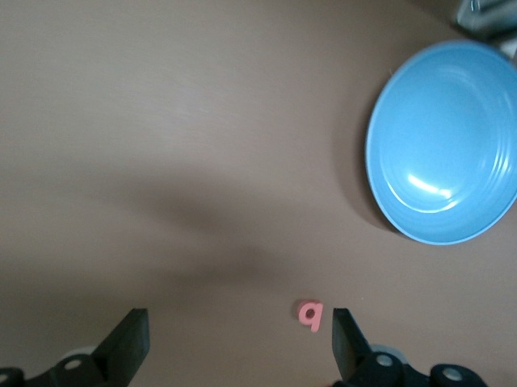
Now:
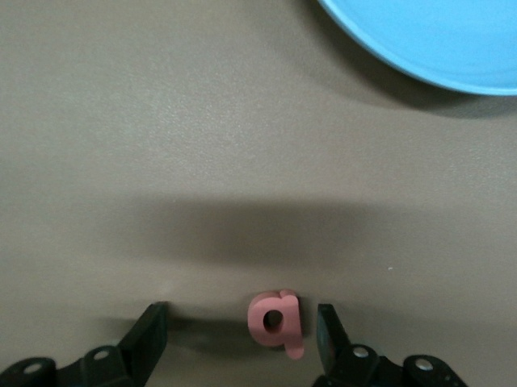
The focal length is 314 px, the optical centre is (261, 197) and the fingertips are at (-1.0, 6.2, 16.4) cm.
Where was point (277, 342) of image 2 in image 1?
[309, 323]
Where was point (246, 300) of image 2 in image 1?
[297, 302]
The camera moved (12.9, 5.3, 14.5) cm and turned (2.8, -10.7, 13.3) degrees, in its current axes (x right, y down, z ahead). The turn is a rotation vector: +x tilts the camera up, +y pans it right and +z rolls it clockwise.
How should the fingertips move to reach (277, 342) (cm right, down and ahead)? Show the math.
Match in image 1: (309, 323)
Lens distortion: small
Corrected for the turn = (309, 323) rotated by (-2.8, 10.7, -13.3) degrees = (405, 326)
Disparity in x = 405 - 277 = 128 px
Pixels from centre = 405 - 261 = 144 px
Depth = (focal length * move right - pixels from centre * move ahead) / disparity = (314 * 12.9 - 144 * 14.5) / 128 = (4050.6 - 2088) / 128 = 1962.6 / 128 = 15.3 cm
Right of the camera = (x - centre x) * depth / focal length = (277 - 261) * 15.3 / 314 = 0.8 cm
Down from the camera = (y - centre y) * depth / focal length = (342 - 197) * 15.3 / 314 = 7.1 cm
Offset = (right, down, depth) - fingertips = (0.8, 7.1, 15.3) - (-1.0, 6.2, 16.4) = (1.8, 0.9, -1.1) cm
Between the fingers? yes
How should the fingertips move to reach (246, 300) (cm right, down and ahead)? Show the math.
Match in image 1: (297, 302)
Lens distortion: small
Corrected for the turn = (297, 302) rotated by (-2.8, 10.7, -13.3) degrees = (386, 306)
Disparity in x = 386 - 246 = 140 px
Pixels from centre = 386 - 261 = 125 px
Depth = (focal length * move right - pixels from centre * move ahead) / disparity = (314 * 12.9 - 125 * 14.5) / 140 = (4050.6 - 1812.5) / 140 = 2238.1 / 140 = 16.0 cm
Right of the camera = (x - centre x) * depth / focal length = (246 - 261) * 16.0 / 314 = -0.8 cm
Down from the camera = (y - centre y) * depth / focal length = (300 - 197) * 16.0 / 314 = 5.2 cm
Offset = (right, down, depth) - fingertips = (-0.8, 5.2, 16.0) - (-1.0, 6.2, 16.4) = (0.2, -1.0, -0.4) cm
Between the fingers? yes
